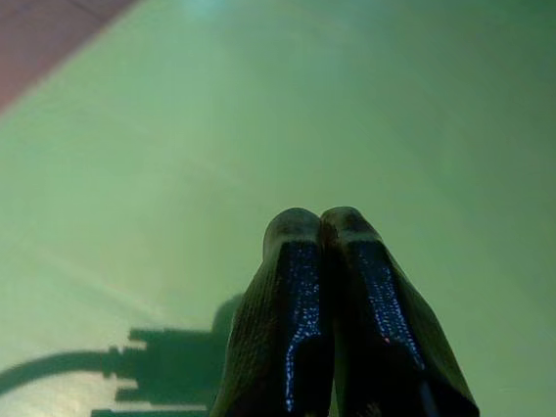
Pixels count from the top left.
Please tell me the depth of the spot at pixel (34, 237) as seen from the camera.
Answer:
4.6 inches.
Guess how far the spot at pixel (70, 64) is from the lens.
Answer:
5.9 inches.
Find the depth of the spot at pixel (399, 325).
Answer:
2.4 inches.
